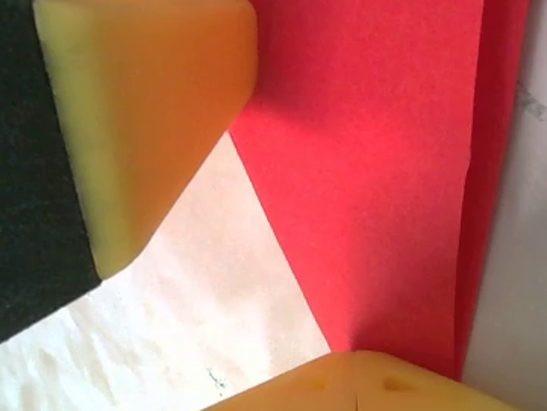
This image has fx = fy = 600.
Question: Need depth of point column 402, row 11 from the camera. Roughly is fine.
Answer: about 7 centimeters

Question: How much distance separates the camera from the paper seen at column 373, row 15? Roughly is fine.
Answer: about 7 centimeters

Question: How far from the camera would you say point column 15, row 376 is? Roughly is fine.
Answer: about 21 centimeters

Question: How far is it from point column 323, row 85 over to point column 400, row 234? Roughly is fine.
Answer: about 2 centimeters

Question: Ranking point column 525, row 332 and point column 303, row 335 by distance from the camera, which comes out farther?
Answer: point column 303, row 335

